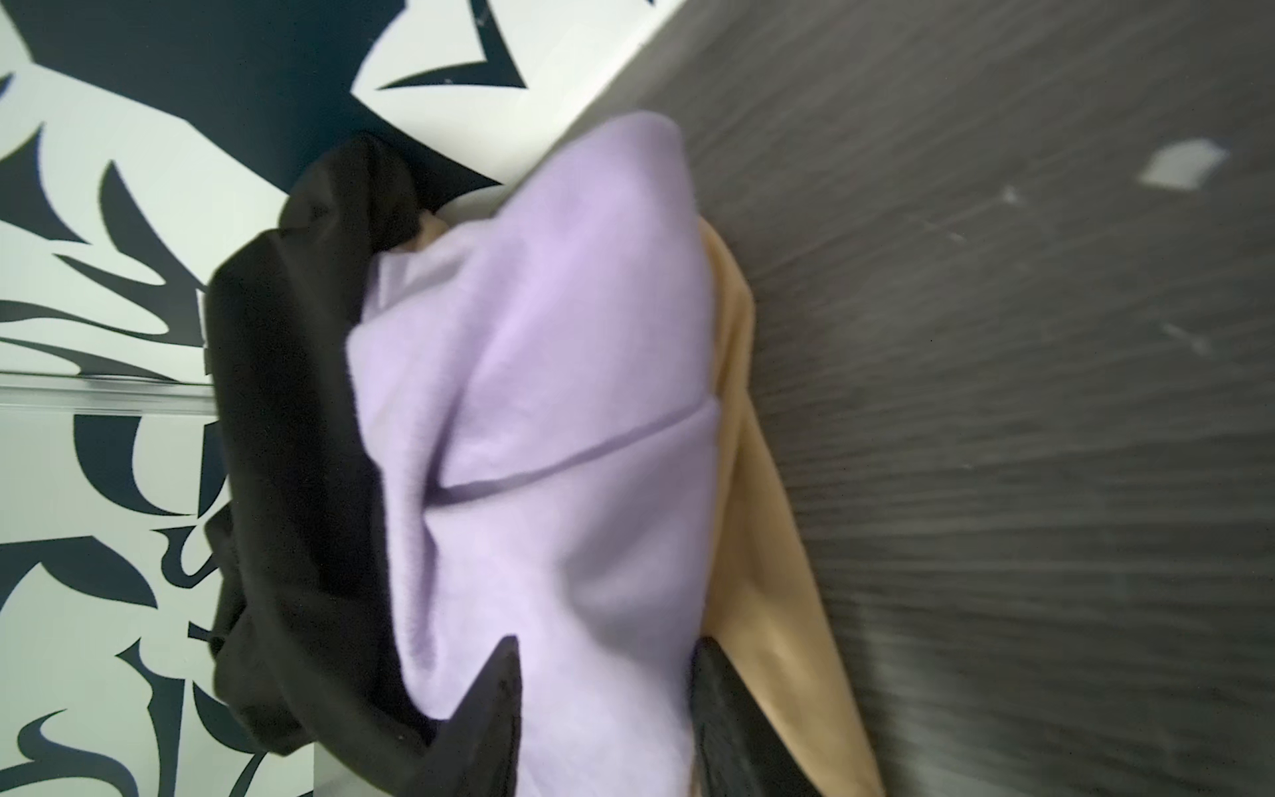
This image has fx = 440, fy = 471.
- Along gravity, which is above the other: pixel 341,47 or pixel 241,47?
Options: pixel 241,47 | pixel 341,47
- pixel 241,47
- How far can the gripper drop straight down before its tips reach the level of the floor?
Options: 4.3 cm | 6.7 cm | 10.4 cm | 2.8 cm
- 4.3 cm
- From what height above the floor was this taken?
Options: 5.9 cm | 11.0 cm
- 11.0 cm
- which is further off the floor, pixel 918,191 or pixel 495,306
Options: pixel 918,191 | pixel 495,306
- pixel 495,306
